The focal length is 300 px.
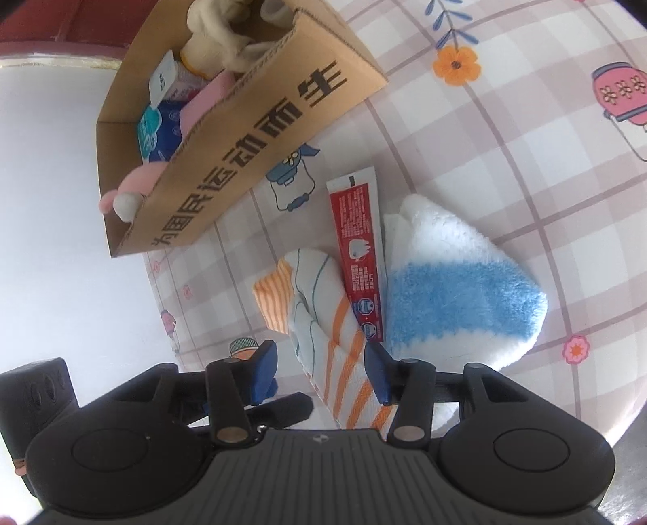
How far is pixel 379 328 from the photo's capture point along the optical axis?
0.208 metres

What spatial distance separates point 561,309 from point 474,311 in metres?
0.065

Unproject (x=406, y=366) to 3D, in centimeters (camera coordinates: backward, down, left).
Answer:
(-9.0, 2.9, -2.7)

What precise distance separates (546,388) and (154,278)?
0.540 metres

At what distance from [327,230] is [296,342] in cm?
9.5

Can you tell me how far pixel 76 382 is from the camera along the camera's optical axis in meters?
0.524

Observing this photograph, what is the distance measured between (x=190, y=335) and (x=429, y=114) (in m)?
0.408

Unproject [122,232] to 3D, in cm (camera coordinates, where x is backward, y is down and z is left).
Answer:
(-29.0, -4.9, 22.7)

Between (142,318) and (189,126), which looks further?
(142,318)

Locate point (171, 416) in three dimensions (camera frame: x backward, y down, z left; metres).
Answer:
(-0.058, 0.033, 0.035)

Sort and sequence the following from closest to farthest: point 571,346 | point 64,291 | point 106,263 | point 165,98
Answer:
1. point 571,346
2. point 165,98
3. point 64,291
4. point 106,263

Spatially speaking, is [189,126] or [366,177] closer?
[366,177]

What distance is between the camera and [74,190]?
0.623 m

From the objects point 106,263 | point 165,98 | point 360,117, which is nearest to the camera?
point 360,117

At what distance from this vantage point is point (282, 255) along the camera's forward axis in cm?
27.9

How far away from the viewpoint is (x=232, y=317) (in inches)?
13.38

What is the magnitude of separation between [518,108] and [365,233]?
14.2 centimetres

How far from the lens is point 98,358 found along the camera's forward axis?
587mm

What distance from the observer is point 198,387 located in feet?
0.261

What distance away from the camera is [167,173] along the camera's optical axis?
185 mm

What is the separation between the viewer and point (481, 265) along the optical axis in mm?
165

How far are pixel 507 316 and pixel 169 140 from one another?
0.364m

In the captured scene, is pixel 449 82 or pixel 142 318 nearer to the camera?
pixel 449 82
